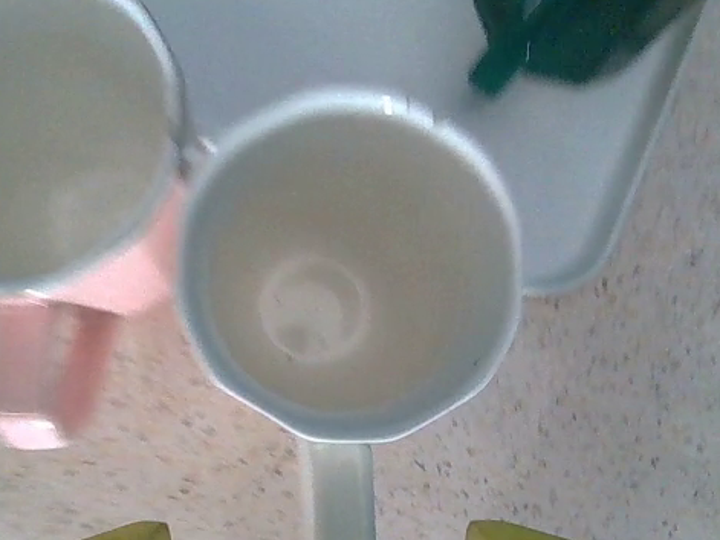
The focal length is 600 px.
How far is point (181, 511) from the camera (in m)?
0.239
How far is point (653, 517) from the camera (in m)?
0.253
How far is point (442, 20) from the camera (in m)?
0.264
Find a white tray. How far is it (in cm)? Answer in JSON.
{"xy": [262, 28], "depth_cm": 25.7}
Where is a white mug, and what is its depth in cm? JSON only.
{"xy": [404, 214], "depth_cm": 17.7}
